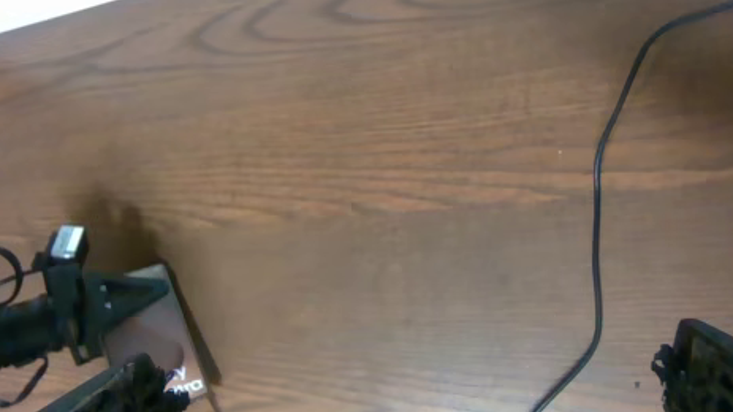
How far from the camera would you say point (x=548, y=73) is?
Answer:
47.7 centimetres.
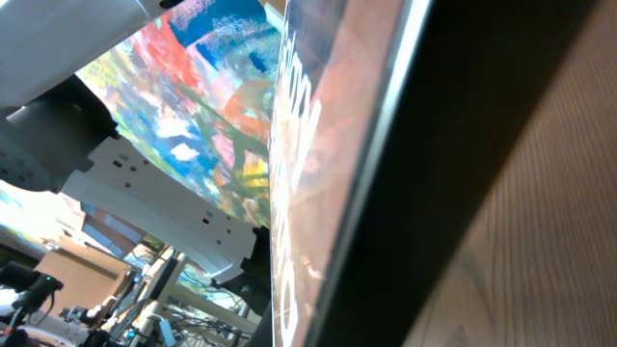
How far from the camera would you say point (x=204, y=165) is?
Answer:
134.4 centimetres.
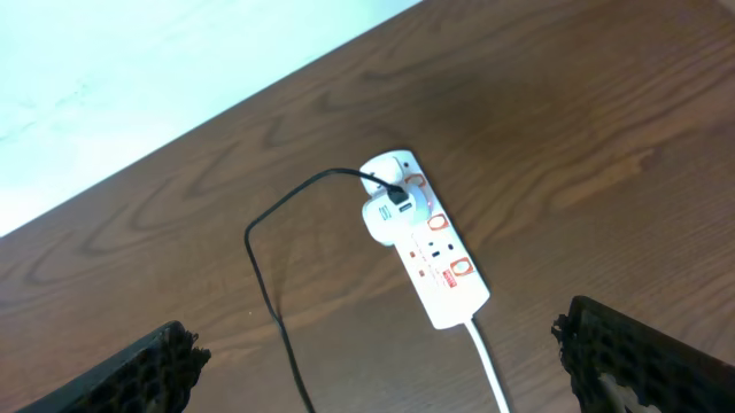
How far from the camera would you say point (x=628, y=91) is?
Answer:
42.6 centimetres.
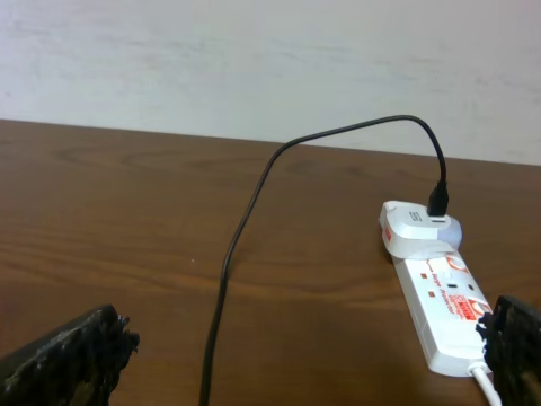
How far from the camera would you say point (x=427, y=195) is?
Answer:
50.2 centimetres.
